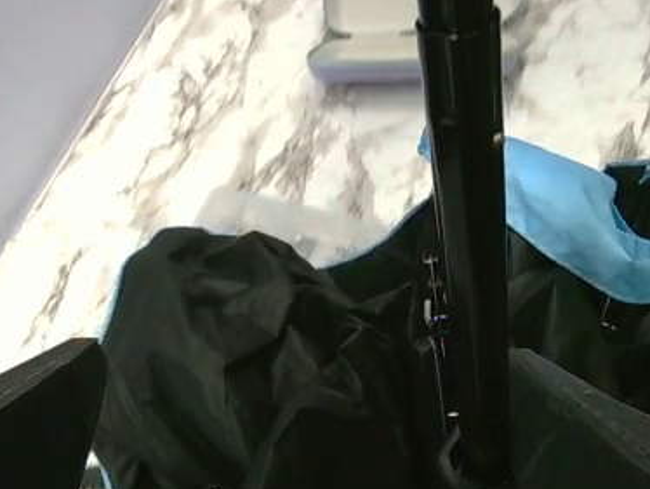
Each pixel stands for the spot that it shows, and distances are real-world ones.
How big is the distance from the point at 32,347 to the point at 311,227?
0.262m

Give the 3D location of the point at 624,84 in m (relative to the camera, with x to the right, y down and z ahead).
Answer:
(0.244, -0.130, 0.560)

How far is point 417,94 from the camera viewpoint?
609 mm

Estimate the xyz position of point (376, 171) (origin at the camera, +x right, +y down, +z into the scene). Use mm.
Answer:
(43, -61, 579)

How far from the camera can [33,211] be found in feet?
2.152

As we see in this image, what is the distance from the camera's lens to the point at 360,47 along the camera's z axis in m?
0.632

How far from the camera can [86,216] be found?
25.04 inches

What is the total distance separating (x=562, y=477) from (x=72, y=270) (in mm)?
566

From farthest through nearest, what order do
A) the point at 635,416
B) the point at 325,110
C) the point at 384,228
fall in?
the point at 325,110 → the point at 384,228 → the point at 635,416

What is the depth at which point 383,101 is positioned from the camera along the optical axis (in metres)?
0.614

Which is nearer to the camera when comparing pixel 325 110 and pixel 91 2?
pixel 325 110

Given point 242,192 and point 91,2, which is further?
point 91,2

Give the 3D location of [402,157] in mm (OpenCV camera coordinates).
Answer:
(65, -73, 579)

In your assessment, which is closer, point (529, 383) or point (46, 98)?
point (529, 383)

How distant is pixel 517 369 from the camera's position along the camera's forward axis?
134mm

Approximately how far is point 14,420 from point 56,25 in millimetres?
630

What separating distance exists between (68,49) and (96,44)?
0.124ft

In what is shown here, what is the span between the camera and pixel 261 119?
640 millimetres

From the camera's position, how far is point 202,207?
602 mm

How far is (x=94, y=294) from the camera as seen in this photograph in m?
0.588

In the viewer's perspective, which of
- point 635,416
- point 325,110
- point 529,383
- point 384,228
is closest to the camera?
point 635,416

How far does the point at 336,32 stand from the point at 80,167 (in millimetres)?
280

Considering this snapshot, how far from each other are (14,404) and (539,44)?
0.585 meters
